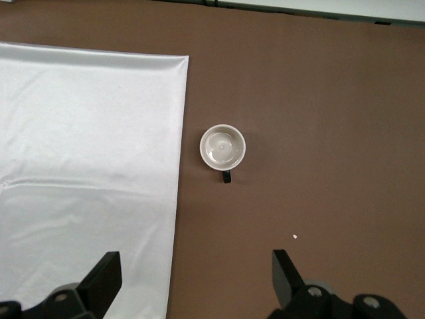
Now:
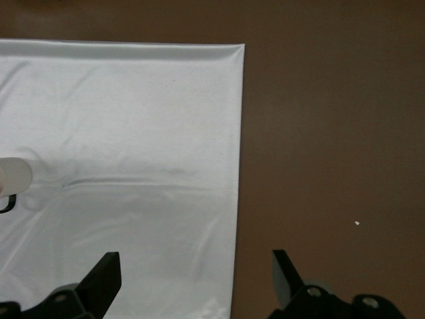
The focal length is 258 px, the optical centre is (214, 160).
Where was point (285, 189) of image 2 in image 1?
[224, 199]
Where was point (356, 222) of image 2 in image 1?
[294, 236]
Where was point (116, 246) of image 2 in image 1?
[54, 249]
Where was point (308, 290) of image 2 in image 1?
on the gripper
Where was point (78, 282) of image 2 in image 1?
[13, 284]
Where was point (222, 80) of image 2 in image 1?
[166, 89]
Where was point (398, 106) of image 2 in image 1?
[336, 122]
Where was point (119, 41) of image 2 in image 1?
[68, 47]
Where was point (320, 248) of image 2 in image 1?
[257, 259]
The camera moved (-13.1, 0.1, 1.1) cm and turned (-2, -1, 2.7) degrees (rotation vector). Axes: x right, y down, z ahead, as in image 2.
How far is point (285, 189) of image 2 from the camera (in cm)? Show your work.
Match in image 1: (224, 199)
Lens distortion: small
With the camera's turn undone = (224, 199) rotated by (2, 1, -2.7) degrees = (230, 189)
Disparity in x = 230 - 285 = -55 px
Pixels from centre = 230 - 214 = 16 px
Depth = (focal length × move right - pixels from centre × move ahead) / disparity = (258 × (-13.1) - 16 × 1.1) / (-55) = (-3379.8 - 17.6) / (-55) = -3397.4 / (-55) = 61.8 cm
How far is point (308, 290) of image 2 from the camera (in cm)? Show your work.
Match in image 1: it moves with the camera, so can't triangulate
Depth ≈ 10.5 cm
